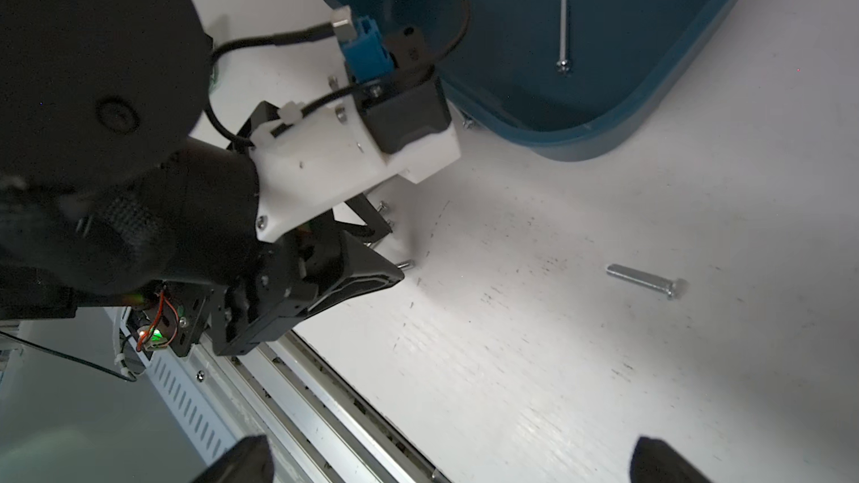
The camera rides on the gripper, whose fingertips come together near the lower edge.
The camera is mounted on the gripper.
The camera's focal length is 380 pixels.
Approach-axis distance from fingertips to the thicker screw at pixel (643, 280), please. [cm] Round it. 11 cm.
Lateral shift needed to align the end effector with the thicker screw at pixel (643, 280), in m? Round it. Right: 0.10 m.
